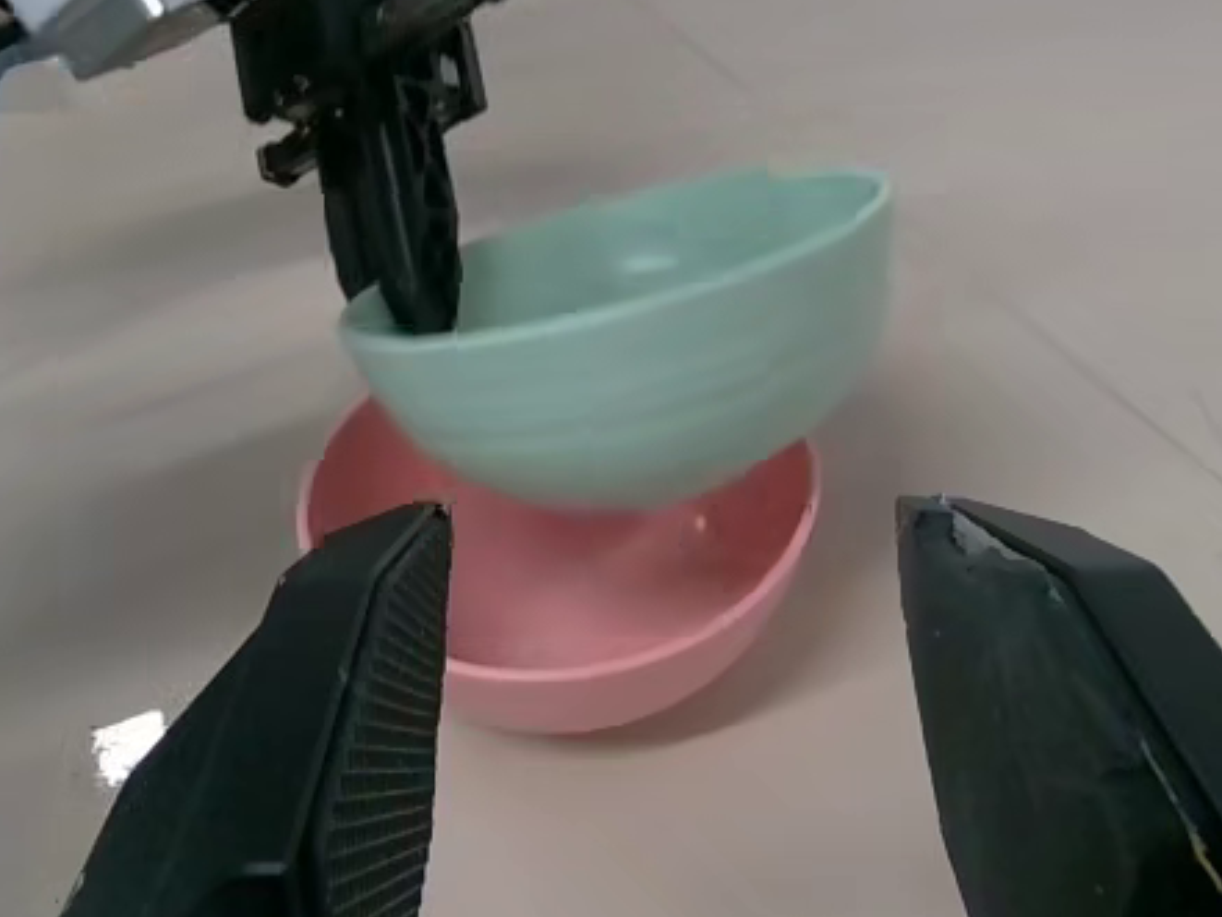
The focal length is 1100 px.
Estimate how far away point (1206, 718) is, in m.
0.062
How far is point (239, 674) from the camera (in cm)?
7.0
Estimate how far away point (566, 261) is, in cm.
32.4
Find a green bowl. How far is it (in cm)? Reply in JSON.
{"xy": [655, 339], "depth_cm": 21.8}
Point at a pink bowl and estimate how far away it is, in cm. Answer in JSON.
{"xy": [586, 616], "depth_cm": 30.7}
